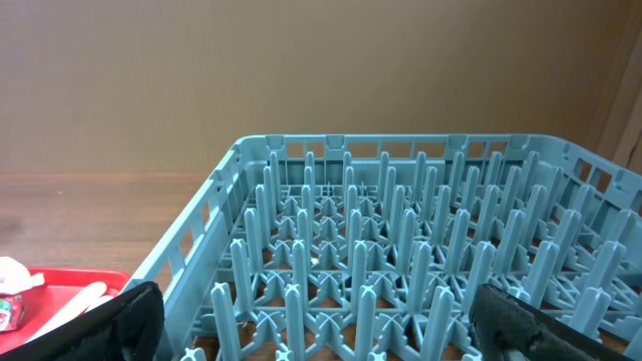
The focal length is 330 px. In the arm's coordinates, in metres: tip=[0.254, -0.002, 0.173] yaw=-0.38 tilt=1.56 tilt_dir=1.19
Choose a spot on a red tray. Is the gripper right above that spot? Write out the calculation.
Red tray: pixel (45, 299)
Going straight down, the gripper lands: below the picture
Gap right in the picture ~ -0.287 m
Gap up in the picture ~ 0.177 m
Picture right, in the arm's axes = (cos(yaw), sin(yaw)) = (cos(-0.38), sin(-0.38)) = (0.929, -0.371)
Picture up, in the arm's axes = (-sin(yaw), cos(yaw)) = (0.371, 0.929)
Move = gap right * picture right + gap up * picture up = -0.287 * (0.929, -0.371) + 0.177 * (0.371, 0.929) = (-0.201, 0.271) m
Target = tip + move = (0.254, -0.002) + (-0.201, 0.271) = (0.053, 0.269) m
Distance to move = sqrt((-0.201)**2 + 0.271**2) = 0.337 m
Lined up (within 0.02 m)? 0.337 >= 0.02, so no
